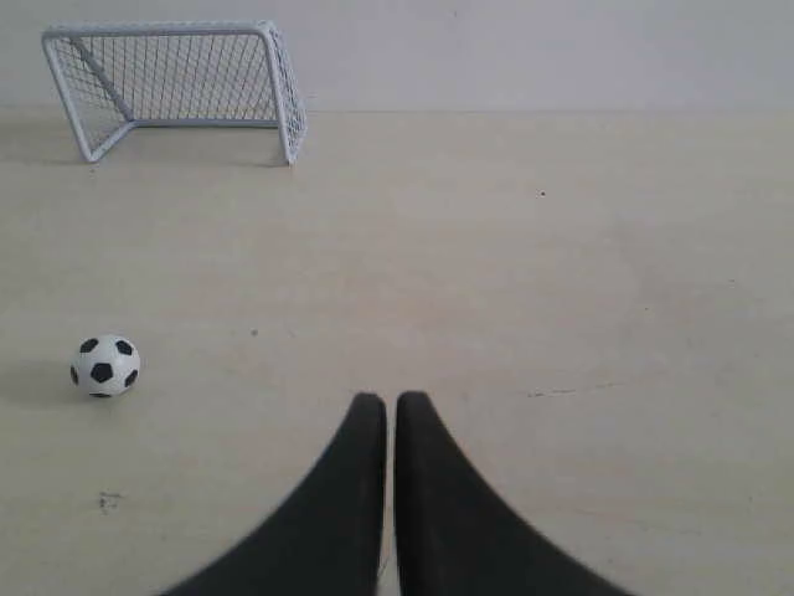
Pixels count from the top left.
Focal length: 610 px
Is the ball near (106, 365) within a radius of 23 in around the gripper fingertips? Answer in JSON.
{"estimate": true}

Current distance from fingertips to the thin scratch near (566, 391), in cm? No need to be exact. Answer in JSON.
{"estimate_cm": 24}

